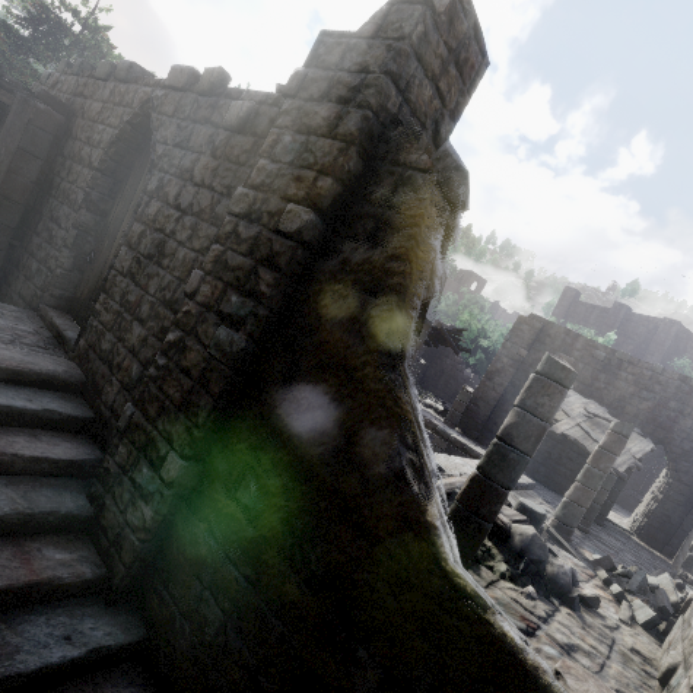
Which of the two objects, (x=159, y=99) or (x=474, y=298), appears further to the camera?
(x=474, y=298)

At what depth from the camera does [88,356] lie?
7.32 metres

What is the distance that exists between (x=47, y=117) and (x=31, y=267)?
2.97m

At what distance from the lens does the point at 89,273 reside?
8.83 metres

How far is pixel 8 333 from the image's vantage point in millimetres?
7459

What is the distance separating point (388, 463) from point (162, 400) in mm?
2865

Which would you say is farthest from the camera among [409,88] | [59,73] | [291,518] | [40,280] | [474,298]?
[474,298]

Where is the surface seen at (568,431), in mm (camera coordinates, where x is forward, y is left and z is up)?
(15137, -7353, -2820)

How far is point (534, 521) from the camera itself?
872 centimetres

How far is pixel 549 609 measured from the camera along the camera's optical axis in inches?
274

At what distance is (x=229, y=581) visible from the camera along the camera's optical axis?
4.38 m

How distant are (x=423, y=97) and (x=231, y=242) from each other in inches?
101

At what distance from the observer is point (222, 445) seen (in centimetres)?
492

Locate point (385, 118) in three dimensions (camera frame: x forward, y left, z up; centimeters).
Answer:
(476, -40, 226)

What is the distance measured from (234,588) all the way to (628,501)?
29354mm

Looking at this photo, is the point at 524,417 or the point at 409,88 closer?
the point at 409,88

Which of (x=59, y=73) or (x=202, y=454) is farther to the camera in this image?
(x=59, y=73)

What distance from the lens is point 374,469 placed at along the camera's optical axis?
12.5 ft

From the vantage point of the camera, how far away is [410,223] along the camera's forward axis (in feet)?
13.9

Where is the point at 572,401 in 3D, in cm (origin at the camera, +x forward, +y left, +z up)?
(1757, -868, -215)

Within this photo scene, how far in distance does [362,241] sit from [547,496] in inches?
635

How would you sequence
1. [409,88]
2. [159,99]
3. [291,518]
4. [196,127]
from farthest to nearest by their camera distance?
1. [159,99]
2. [196,127]
3. [409,88]
4. [291,518]

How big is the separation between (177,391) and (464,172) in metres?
3.74
